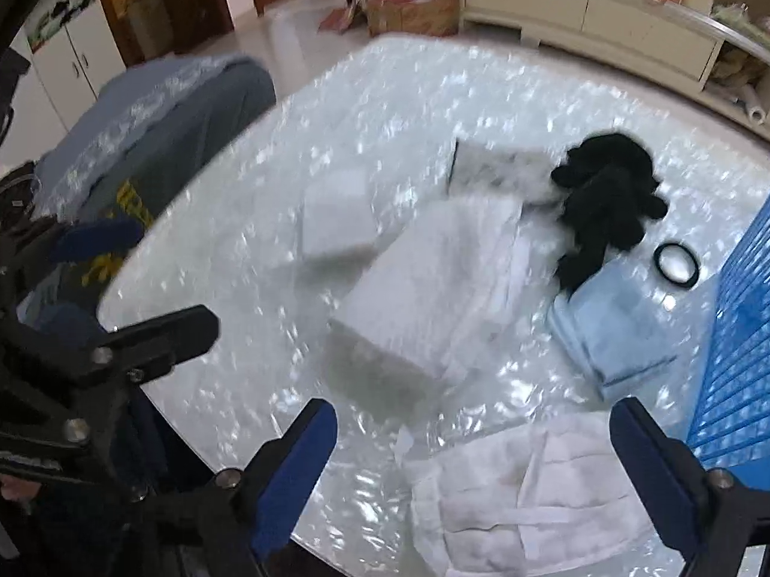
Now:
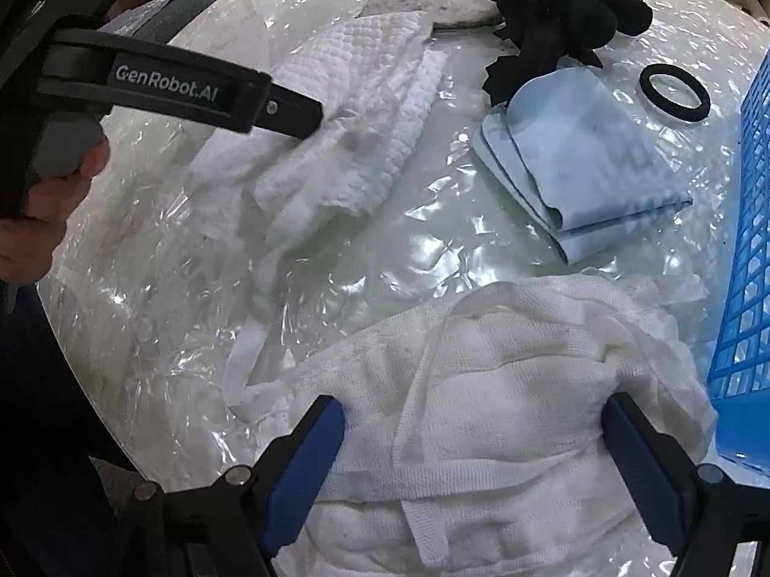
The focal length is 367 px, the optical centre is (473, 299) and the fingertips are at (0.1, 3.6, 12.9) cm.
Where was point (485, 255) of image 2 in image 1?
[556, 395]
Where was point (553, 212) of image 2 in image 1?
[597, 373]
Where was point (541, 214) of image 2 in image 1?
[590, 373]
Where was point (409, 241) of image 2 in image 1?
[510, 384]
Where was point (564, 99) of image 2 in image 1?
[605, 288]
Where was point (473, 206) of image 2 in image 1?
[548, 362]
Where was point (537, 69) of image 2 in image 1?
[592, 267]
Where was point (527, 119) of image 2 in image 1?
[582, 301]
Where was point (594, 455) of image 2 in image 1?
[618, 507]
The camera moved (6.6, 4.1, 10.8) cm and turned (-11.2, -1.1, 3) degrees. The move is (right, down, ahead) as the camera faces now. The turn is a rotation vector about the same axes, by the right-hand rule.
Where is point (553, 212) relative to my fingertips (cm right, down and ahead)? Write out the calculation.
Same point in image 1: (597, 373)
Lens distortion: too large to triangulate
Depth by eye ~ 16.2 cm
Right of the camera ~ 3.7 cm
Down from the camera ~ -4.0 cm
Offset = (right, down, depth) - fingertips = (3.7, -4.0, 16.2) - (0.1, 3.6, 12.9) = (3.6, -7.6, 3.3) cm
Between the fingers? no
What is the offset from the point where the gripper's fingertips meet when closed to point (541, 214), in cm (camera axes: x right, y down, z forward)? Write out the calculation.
Same point in image 1: (590, 373)
Lens distortion: too large to triangulate
Depth by eye ~ 16.2 cm
Right of the camera ~ 3.1 cm
Down from the camera ~ -3.9 cm
Offset = (right, down, depth) - fingertips = (3.1, -3.9, 16.2) - (0.1, 3.6, 12.9) = (3.0, -7.5, 3.3) cm
Between the fingers? no
